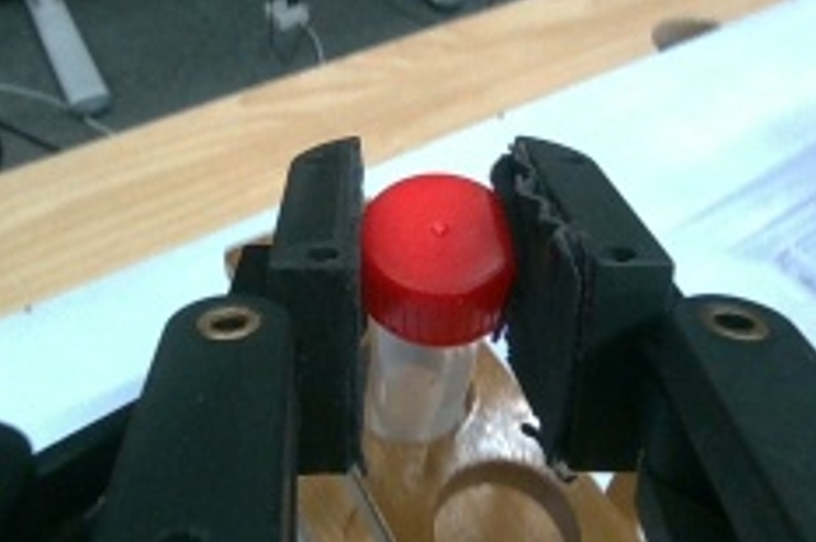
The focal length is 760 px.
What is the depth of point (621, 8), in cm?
43.5
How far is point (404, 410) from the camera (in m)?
0.100
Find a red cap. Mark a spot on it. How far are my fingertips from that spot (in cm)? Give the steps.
Where the fingertips would meet: pixel (429, 229), depth ≈ 11.4 cm
Red cap: pixel (439, 246), depth ≈ 8.4 cm
Ahead = object depth - fingertip depth = 8.4 - 11.4 = -3.0 cm
Right of the fingertips ≈ -0.1 cm
Down from the fingertips ≈ 0.0 cm
Total distance = √(ahead² + right² + down²) = √((-3.0)² + (-0.1)² + 0.0²) = 3.0 cm
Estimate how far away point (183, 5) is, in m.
1.580
